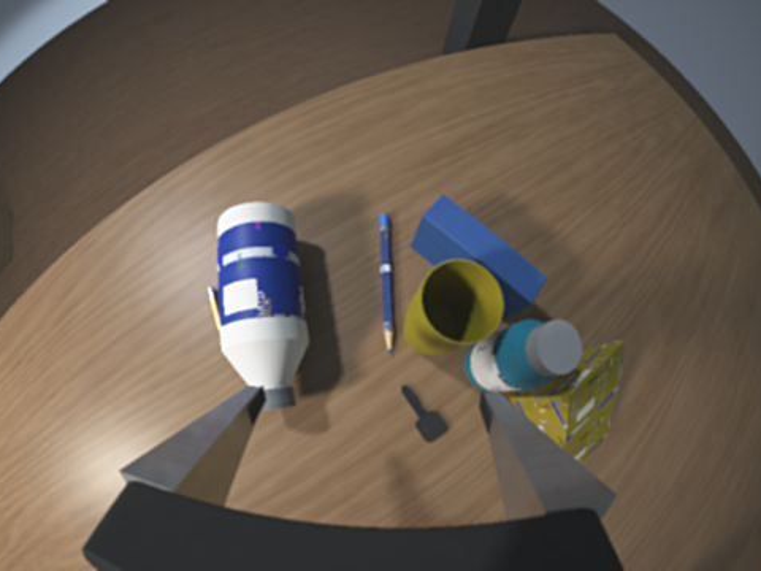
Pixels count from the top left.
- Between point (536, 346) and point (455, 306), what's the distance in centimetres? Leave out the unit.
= 9
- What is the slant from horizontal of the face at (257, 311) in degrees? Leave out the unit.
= 8
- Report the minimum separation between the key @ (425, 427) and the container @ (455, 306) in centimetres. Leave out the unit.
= 3
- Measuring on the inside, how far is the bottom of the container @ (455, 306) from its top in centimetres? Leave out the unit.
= 8
